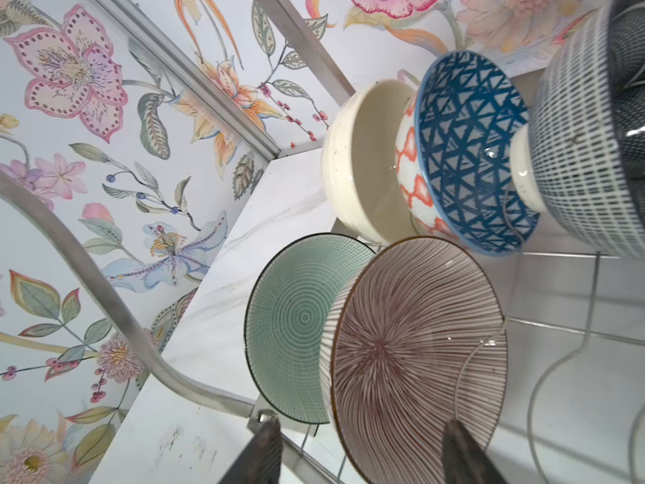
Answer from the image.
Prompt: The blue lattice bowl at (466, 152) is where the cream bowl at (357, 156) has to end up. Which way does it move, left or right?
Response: right

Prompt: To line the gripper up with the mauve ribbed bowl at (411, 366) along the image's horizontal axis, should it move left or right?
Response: right

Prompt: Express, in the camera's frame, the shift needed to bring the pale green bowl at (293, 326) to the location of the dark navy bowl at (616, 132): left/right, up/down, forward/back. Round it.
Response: right by 5 inches, up by 3 inches, back by 4 inches

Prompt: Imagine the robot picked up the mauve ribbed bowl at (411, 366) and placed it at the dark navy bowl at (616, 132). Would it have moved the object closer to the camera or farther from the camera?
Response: closer

